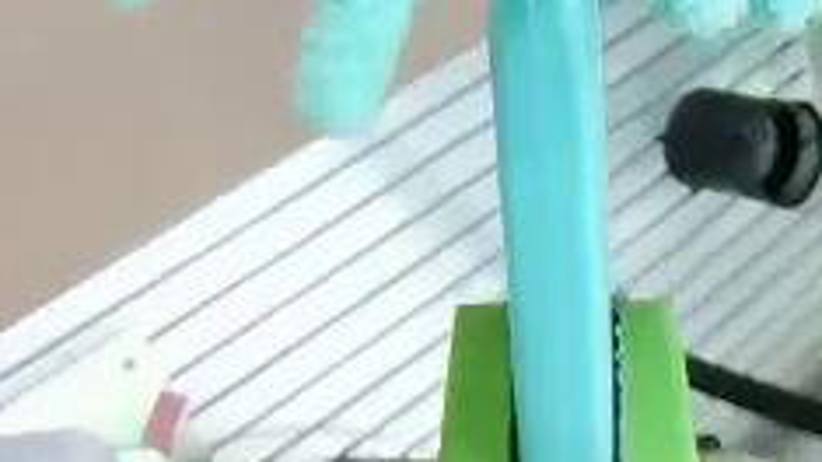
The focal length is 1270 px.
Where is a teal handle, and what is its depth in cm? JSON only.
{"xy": [568, 449], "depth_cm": 12.7}
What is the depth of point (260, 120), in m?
0.633
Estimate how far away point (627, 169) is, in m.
0.957
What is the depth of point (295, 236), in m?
0.809
